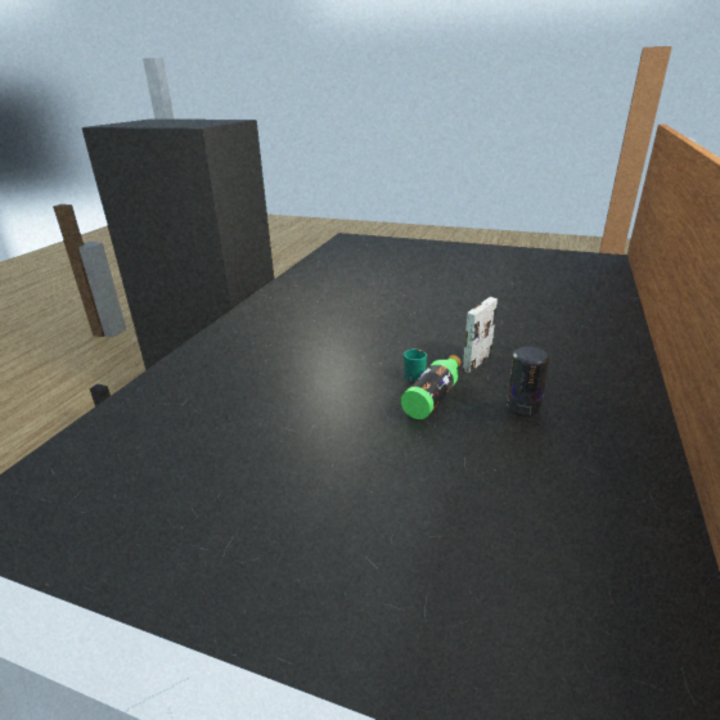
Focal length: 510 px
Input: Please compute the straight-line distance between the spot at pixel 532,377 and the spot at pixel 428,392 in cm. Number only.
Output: 19.4
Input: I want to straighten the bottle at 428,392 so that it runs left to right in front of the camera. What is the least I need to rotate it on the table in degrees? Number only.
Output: 59
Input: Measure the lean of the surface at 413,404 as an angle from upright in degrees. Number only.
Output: 0
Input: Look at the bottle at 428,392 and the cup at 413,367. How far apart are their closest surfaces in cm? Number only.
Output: 1.5
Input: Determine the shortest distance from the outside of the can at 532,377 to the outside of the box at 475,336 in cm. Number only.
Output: 12.4
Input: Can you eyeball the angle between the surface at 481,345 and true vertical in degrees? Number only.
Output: 0
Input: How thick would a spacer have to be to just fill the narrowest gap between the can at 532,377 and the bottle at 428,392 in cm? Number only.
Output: 10.6
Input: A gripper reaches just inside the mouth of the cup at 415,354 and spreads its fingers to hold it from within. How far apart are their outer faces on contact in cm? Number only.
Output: 4.5
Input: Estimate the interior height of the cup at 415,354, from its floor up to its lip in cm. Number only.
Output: 4.8
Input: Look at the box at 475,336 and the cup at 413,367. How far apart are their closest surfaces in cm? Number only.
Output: 8.7
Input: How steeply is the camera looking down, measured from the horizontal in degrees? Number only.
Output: 29
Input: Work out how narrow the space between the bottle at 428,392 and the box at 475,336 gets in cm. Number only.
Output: 2.0
